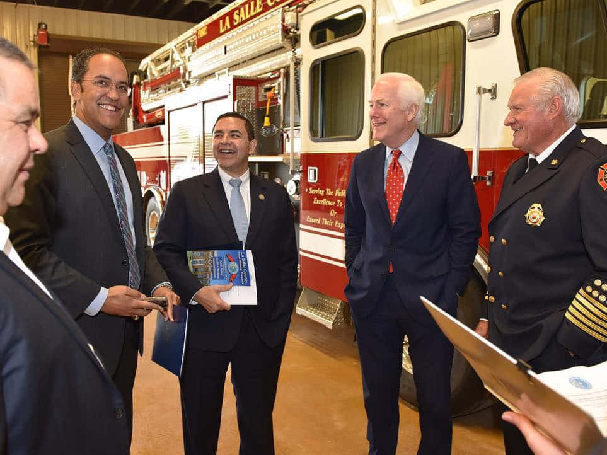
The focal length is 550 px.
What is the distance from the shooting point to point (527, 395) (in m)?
1.10

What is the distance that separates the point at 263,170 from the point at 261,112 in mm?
551

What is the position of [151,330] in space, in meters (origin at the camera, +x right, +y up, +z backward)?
(-1.49, -1.01, -5.41)

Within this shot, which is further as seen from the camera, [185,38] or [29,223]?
[185,38]

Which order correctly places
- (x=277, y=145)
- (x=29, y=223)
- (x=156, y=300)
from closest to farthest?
(x=29, y=223) → (x=156, y=300) → (x=277, y=145)

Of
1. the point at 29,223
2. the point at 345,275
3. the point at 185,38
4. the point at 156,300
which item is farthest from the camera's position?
the point at 185,38

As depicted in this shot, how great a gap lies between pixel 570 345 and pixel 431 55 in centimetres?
193

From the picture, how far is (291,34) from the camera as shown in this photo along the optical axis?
14.5 feet

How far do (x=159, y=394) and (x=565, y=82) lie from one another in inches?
124

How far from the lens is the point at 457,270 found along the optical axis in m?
2.45

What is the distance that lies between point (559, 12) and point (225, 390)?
10.1ft

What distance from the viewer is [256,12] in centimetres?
513

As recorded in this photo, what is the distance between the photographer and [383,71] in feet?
11.5

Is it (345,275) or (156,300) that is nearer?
(156,300)

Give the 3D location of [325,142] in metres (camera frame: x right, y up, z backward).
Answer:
(0.16, 0.63, -4.04)

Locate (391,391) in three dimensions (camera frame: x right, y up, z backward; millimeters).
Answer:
(426, -792, -2665)

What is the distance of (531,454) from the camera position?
2117 millimetres

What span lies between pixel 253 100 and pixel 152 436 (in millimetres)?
3156

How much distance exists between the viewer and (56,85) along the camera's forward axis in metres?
13.0

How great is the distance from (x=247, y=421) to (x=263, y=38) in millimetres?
3447

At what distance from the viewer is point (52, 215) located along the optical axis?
1867 millimetres

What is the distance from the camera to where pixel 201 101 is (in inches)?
235

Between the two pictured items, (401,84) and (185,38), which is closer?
(401,84)
